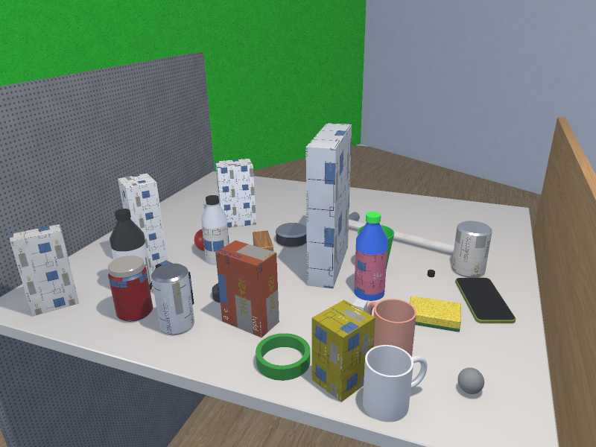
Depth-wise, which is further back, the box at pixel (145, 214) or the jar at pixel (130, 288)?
The box
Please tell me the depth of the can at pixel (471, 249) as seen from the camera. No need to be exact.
105 cm
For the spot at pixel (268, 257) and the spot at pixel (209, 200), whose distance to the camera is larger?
The spot at pixel (209, 200)
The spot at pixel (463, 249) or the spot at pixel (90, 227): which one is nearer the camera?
The spot at pixel (463, 249)
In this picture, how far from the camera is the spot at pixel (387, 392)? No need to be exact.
69 cm
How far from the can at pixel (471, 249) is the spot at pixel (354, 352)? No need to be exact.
45 cm
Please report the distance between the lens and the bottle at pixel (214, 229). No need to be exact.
111 cm
